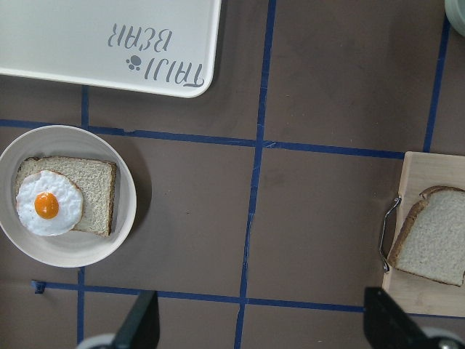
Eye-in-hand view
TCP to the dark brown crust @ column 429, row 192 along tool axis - 30.9 cm
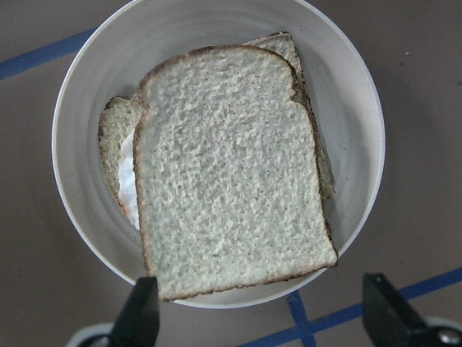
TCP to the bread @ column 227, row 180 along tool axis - 5.5 cm
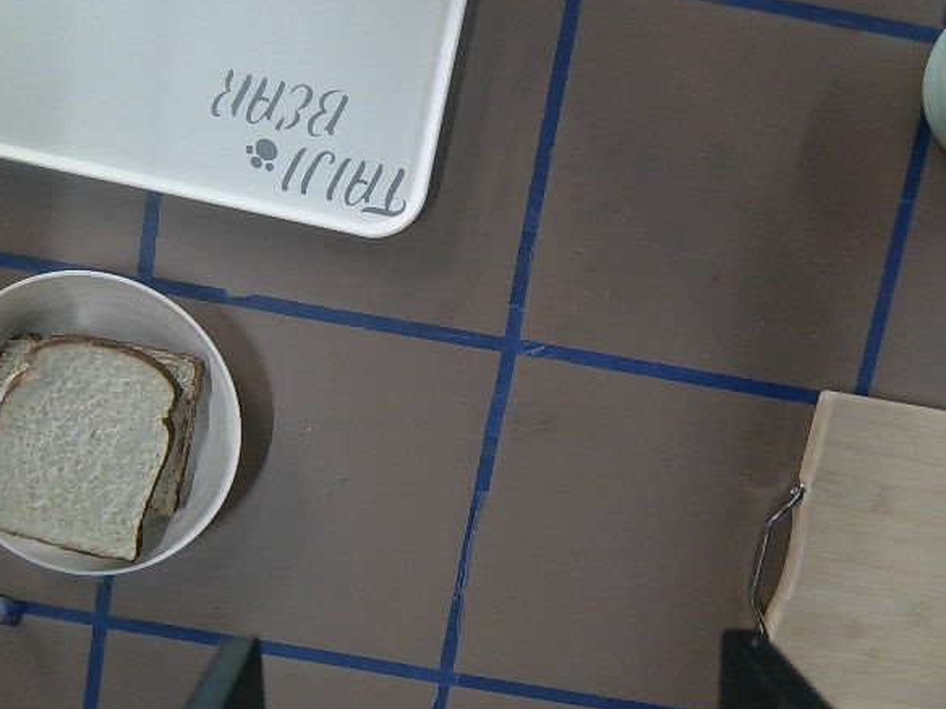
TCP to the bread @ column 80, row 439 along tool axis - 31.1 cm
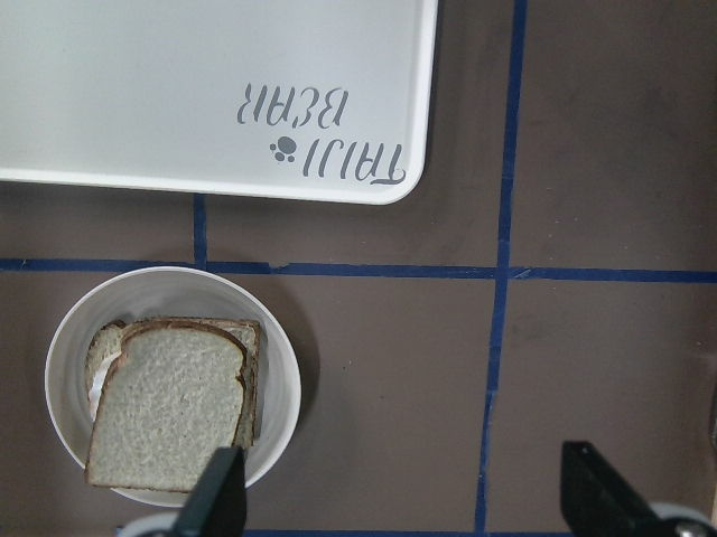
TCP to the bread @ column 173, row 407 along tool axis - 23.2 cm
